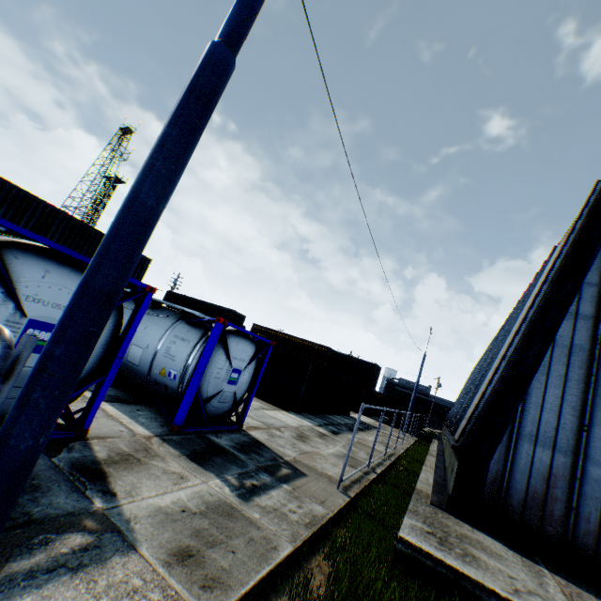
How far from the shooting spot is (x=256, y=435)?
9.82 meters

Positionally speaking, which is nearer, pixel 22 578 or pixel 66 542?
pixel 22 578

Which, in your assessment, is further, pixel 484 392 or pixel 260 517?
pixel 484 392

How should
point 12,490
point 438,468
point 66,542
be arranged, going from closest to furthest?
point 12,490 < point 66,542 < point 438,468

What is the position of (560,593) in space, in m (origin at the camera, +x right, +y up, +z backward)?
(4.43, -4.99, -5.12)

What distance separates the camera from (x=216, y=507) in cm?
484

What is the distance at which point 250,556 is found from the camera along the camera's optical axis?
13.1ft

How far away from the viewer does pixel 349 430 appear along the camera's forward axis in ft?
59.9

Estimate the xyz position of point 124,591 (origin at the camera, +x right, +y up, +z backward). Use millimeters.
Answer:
(-1682, -2777, -2871)

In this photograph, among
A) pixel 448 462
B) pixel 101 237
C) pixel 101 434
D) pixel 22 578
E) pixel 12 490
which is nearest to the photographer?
pixel 12 490

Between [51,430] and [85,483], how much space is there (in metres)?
2.80

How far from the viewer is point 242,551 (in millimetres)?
4027

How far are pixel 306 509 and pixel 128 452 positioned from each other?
11.7 feet

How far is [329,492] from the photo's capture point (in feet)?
23.7

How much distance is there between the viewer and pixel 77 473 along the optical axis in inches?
173

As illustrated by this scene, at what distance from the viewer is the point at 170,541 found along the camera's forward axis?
373cm

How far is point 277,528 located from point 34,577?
3.22 meters

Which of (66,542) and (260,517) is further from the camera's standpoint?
(260,517)

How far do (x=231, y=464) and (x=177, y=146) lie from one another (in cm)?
652

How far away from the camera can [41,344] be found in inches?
185

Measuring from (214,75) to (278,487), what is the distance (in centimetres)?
711

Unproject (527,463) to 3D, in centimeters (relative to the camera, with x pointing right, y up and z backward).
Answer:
(552, -397, -732)

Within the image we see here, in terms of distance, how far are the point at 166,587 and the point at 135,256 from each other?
335cm
